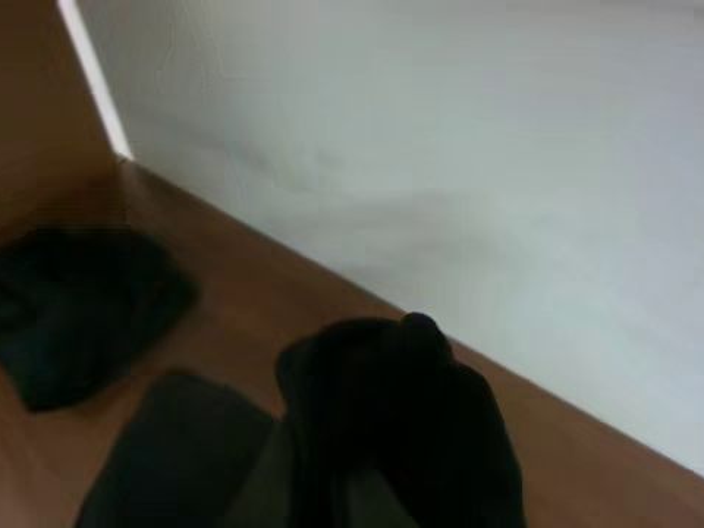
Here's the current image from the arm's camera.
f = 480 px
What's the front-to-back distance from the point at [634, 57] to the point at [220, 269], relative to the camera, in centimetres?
35.5

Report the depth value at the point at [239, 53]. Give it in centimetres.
52.9

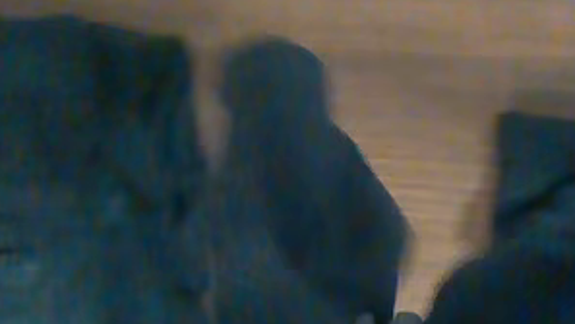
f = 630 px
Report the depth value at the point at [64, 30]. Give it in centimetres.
33.9

